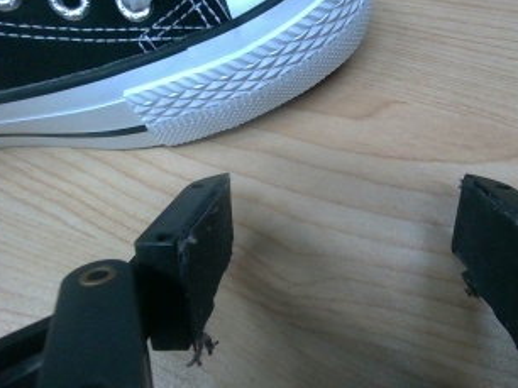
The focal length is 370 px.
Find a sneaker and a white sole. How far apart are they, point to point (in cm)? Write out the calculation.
Sneaker: at (129, 63), depth ≈ 10.5 cm
White sole: at (185, 97), depth ≈ 11.0 cm
Difference in the image plane ≈ 1.7 cm
Depth difference = 11.0 - 10.5 = 0.5 cm
Total distance = √(difference in the image plane² + depth difference²) = √(1.7² + 0.5²) = 1.8 cm
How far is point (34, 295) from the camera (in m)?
0.108
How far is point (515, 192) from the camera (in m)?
0.080
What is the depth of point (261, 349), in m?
0.097
